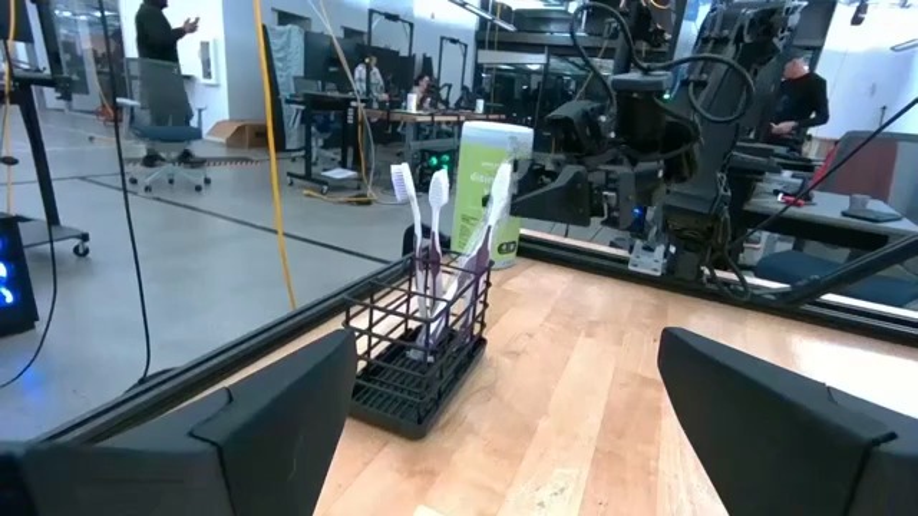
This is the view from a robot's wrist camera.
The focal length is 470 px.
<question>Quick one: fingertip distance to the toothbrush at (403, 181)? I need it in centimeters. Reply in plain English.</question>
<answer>The separation between the fingertips and the toothbrush at (403, 181) measures 29.3 cm.</answer>
